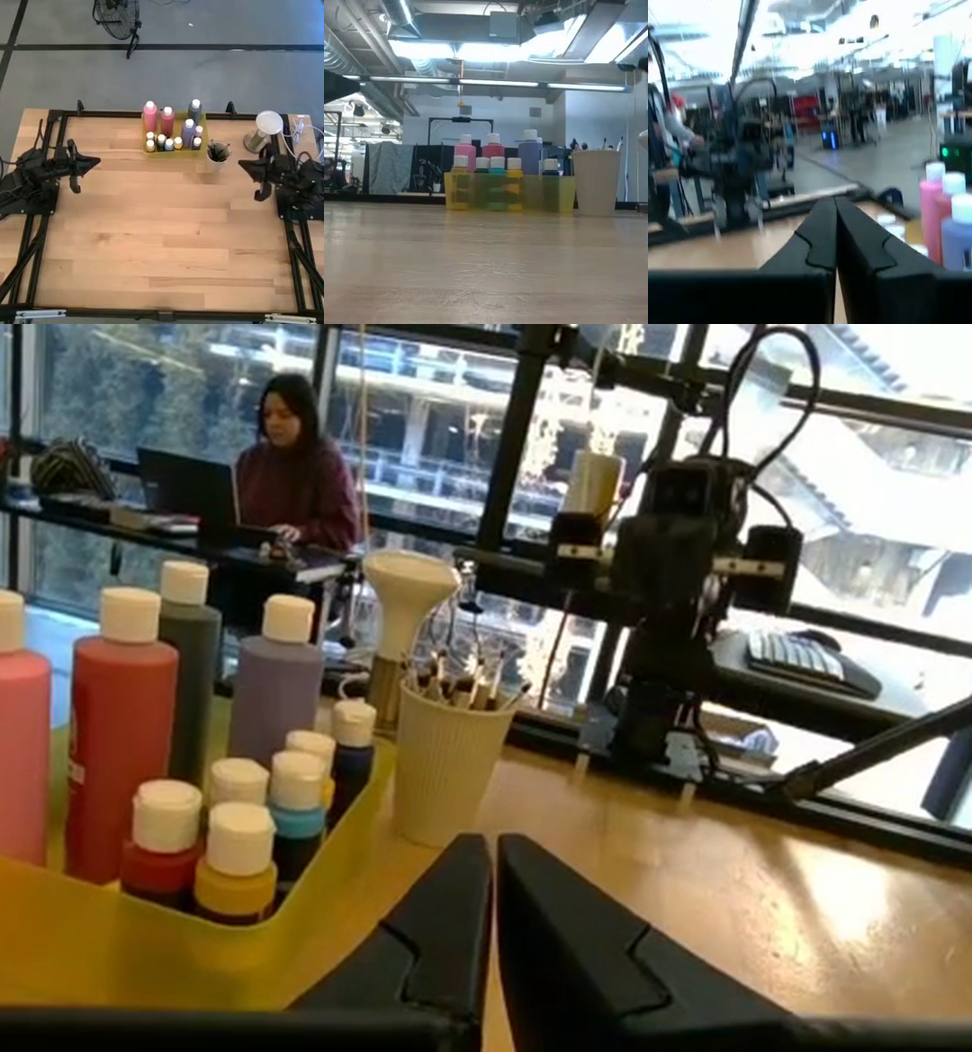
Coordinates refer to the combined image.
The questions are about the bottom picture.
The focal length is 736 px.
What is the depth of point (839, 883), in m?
0.608
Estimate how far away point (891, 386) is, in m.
2.891
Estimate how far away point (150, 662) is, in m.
0.355
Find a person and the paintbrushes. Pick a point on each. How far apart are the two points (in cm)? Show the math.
Person: pixel (290, 461), depth ~ 236.8 cm
Paintbrushes: pixel (454, 682), depth ~ 49.6 cm
Offset in the image plane ~ 96.7 cm
Depth offset = 236.8 - 49.6 = 187.2 cm
Straight-line distance = sqrt(offset in the image plane**2 + depth offset**2) = sqrt(96.7**2 + 187.2**2) = 210.7 cm
